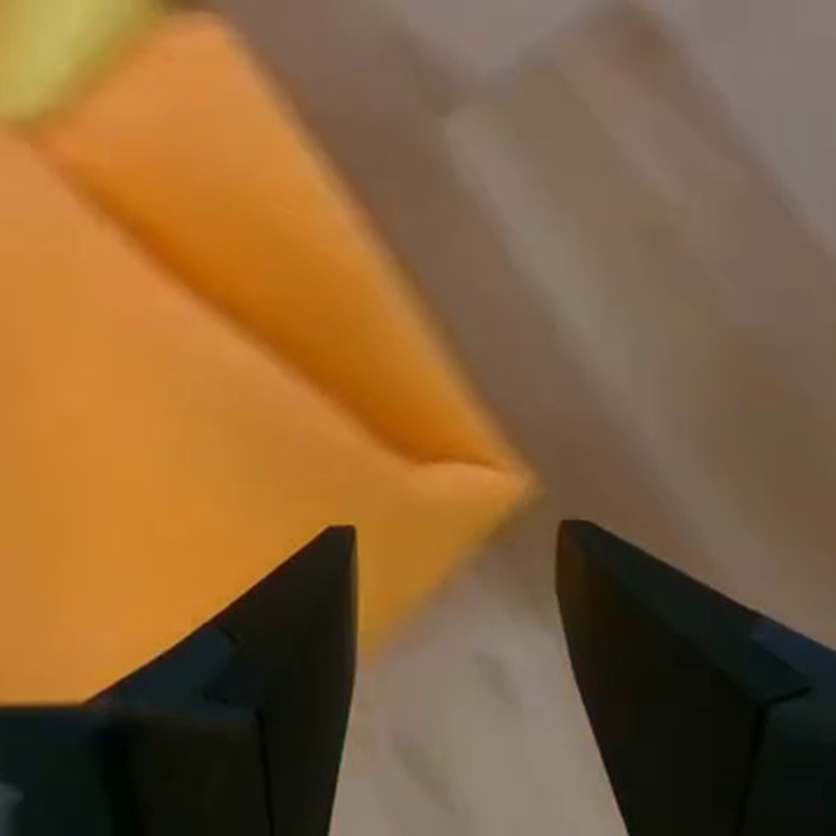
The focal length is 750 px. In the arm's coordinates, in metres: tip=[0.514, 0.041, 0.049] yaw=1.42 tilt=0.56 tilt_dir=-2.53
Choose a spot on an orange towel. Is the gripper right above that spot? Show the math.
Orange towel: pixel (147, 391)
Spot straight below the gripper: (527, 529)
Offset right in the image: about -0.078 m
Offset up in the image: about 0.030 m
Image right, in the arm's axes = (cos(yaw), sin(yaw)) = (cos(1.42), sin(1.42)) = (0.150, 0.989)
Image up, in the arm's axes = (-sin(yaw), cos(yaw)) = (-0.989, 0.150)
Move = offset right * image right + offset up * image up = -0.078 * (0.150, 0.989) + 0.030 * (-0.989, 0.150) = (-0.041, -0.073) m
New position = tip + move = (0.514, 0.041) + (-0.041, -0.073) = (0.473, -0.032) m
Length of the move = sqrt((-0.041)^2 + (-0.073)^2) = 0.084 m
Lined up (within 0.02 m)? 0.084 >= 0.02, so no
